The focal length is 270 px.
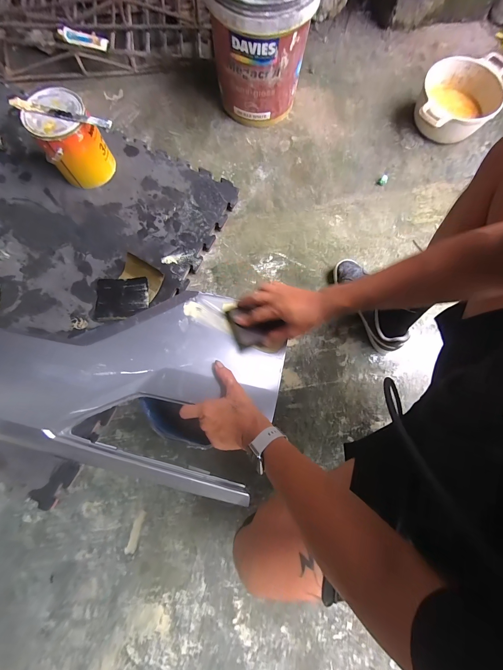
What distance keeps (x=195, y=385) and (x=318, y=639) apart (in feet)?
2.153

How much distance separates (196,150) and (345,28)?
803 millimetres

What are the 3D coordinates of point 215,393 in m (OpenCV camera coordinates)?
(-0.062, 0.101, 0.468)

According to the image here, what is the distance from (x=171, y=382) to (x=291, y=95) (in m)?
0.994

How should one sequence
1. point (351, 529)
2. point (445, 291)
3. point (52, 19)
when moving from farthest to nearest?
1. point (52, 19)
2. point (445, 291)
3. point (351, 529)

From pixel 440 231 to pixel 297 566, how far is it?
651 mm

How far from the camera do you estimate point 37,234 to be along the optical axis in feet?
2.618

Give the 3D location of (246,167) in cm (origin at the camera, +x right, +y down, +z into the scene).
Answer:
(-1.6, -55.8, 89.8)

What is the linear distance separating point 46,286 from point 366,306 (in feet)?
2.701

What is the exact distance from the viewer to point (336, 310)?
0.429m

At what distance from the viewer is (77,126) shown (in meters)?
0.687

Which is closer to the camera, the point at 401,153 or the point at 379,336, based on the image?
the point at 379,336

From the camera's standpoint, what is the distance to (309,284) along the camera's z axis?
81.3 centimetres

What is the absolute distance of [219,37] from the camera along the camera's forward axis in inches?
28.42

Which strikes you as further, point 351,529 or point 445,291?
point 445,291

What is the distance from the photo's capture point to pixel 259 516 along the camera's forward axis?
511 millimetres

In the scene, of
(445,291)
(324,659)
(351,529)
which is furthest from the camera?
(324,659)

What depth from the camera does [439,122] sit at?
81.8cm

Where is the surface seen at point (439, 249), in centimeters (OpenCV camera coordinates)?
(24.7, -11.2, 35.5)

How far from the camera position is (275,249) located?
2.713 feet

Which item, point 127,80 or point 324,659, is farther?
point 127,80

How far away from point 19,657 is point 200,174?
128.9 cm

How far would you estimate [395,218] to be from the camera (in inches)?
34.20
